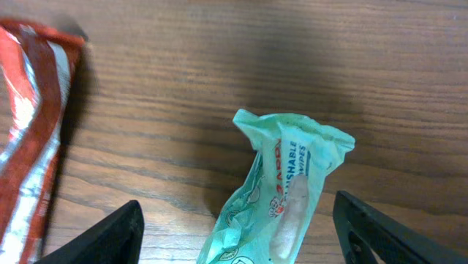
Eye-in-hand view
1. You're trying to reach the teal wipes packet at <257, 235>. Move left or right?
right
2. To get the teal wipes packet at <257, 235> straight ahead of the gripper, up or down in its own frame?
down
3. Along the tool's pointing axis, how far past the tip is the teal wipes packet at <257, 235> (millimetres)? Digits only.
19
